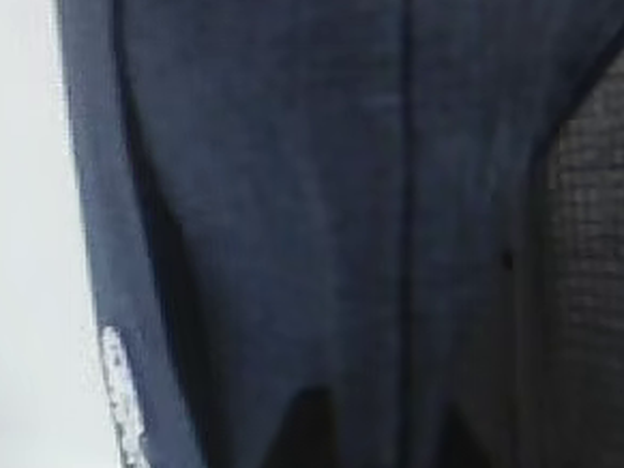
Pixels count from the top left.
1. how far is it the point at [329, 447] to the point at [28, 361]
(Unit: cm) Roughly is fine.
29
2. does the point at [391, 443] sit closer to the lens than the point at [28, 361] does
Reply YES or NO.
YES
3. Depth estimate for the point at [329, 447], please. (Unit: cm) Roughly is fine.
10
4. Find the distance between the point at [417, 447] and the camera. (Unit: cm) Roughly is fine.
10
